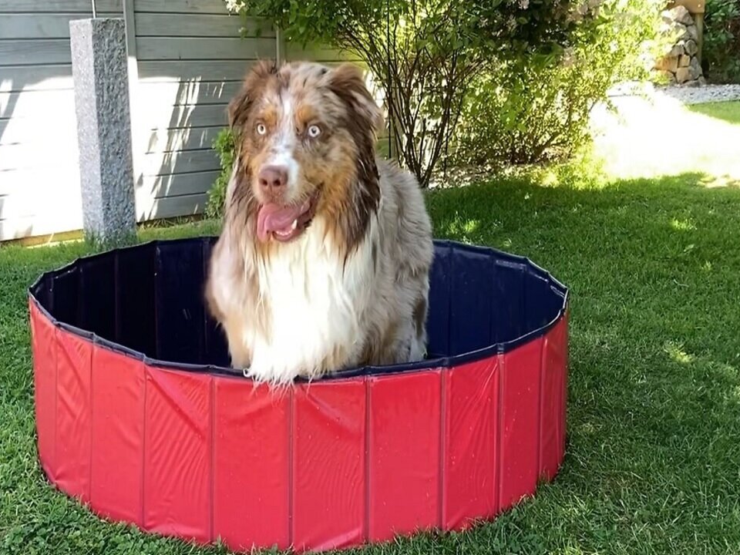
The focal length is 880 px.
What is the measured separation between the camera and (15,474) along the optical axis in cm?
349

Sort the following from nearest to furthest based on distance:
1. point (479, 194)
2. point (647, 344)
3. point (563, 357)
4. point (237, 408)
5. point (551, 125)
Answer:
point (237, 408) → point (563, 357) → point (647, 344) → point (479, 194) → point (551, 125)

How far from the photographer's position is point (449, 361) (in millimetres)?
2951

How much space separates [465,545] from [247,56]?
6.69m

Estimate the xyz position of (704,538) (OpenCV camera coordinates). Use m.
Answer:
(1.18, 0.92, 3.15)

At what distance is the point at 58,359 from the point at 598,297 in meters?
3.84

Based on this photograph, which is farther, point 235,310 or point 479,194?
point 479,194

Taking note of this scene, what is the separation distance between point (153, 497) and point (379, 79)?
6054mm

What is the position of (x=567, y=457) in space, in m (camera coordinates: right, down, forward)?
(0.84, 0.76, 3.76)

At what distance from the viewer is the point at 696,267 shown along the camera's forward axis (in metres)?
6.60

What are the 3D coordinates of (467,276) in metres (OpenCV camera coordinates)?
(0.55, -0.01, 5.01)

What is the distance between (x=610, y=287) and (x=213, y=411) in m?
3.94

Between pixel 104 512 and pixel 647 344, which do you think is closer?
pixel 104 512

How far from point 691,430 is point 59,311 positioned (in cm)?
298

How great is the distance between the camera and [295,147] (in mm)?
2837

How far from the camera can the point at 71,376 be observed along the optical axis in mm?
3165

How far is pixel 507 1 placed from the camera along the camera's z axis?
6.85 meters

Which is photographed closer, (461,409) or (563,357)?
(461,409)

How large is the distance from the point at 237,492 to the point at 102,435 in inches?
21.7

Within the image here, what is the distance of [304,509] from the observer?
2.98m

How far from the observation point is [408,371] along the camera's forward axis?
2922 millimetres

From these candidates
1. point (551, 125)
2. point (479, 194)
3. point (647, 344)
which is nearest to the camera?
point (647, 344)

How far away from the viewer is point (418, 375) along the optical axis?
9.60ft
